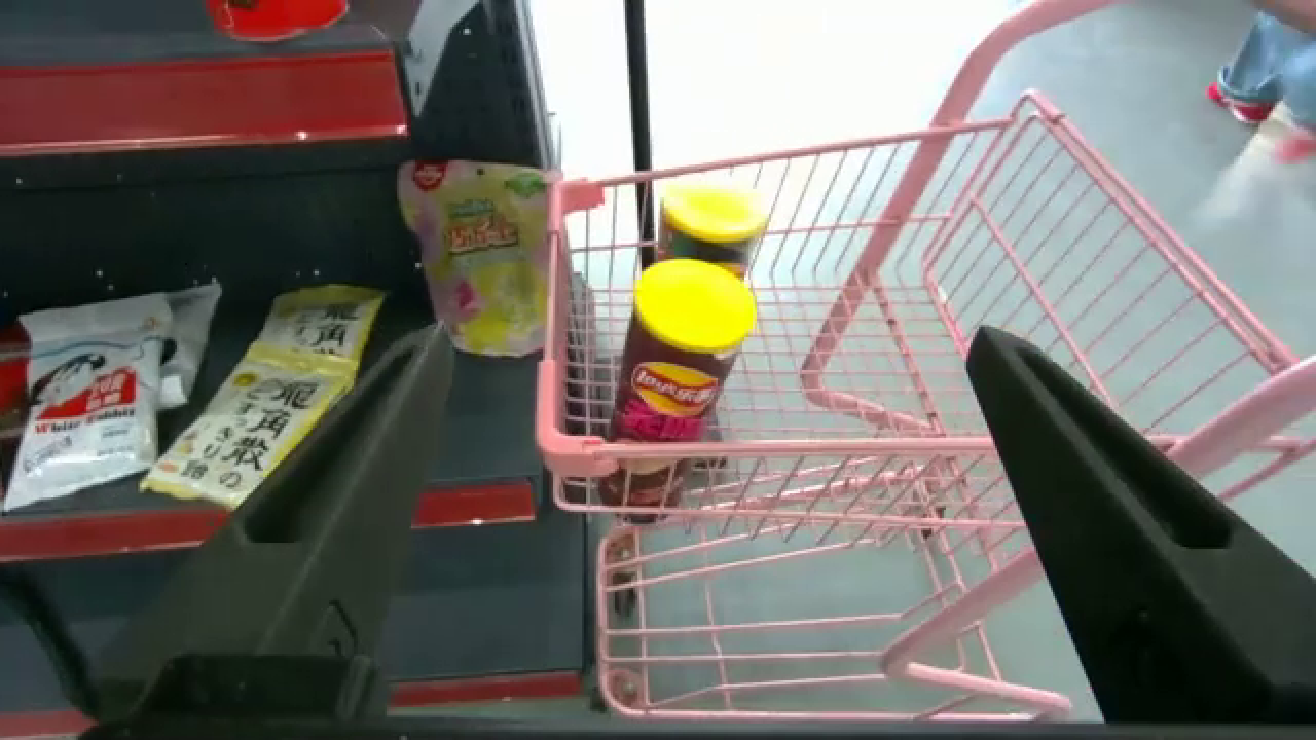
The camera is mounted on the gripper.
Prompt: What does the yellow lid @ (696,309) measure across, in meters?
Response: About 0.07 m.

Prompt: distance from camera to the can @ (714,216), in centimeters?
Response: It's roughly 43 cm from the lens.

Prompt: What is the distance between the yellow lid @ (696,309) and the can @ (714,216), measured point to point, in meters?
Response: It's about 0.09 m.

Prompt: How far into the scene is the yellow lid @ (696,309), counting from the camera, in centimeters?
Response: 37 cm, roughly.

